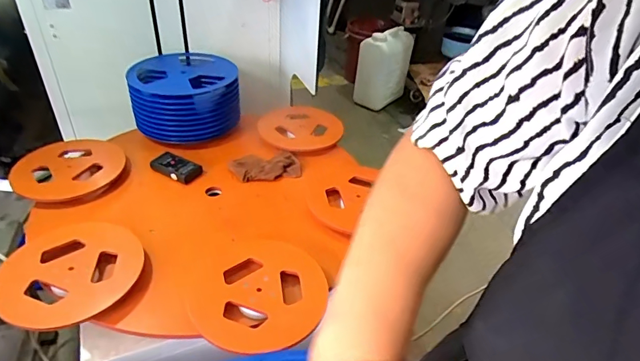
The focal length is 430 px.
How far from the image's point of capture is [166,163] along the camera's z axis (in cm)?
122.7

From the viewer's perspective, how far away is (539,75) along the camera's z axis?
0.241 metres

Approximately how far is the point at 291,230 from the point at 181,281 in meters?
0.272

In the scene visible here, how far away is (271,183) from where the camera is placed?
4.004ft

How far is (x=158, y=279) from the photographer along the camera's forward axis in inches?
35.51

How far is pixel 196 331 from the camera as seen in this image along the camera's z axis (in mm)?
829

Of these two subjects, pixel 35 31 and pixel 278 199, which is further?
pixel 35 31

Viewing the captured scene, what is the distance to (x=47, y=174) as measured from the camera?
1.150 meters

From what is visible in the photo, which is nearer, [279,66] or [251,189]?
[251,189]

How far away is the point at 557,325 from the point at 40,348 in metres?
1.450

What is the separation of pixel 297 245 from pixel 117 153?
66.4 centimetres

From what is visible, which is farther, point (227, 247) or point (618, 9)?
point (227, 247)

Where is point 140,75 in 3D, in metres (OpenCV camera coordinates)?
(-0.551, -0.323, 1.335)

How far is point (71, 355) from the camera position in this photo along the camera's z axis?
4.229ft

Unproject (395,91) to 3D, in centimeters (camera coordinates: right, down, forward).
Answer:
(46.5, -54.6, 267.8)

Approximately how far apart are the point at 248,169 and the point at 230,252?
328 millimetres

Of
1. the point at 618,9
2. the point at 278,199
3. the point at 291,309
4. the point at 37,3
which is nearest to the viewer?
the point at 618,9

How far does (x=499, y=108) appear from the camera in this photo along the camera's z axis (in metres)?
0.277

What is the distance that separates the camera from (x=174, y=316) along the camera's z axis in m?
0.839

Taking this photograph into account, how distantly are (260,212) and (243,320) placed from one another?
0.317 m

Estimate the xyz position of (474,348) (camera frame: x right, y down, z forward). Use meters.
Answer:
(0.095, 0.103, 0.266)

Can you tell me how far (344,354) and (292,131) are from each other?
1.147 m

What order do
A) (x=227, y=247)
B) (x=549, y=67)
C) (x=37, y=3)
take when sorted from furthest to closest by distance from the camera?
1. (x=37, y=3)
2. (x=227, y=247)
3. (x=549, y=67)
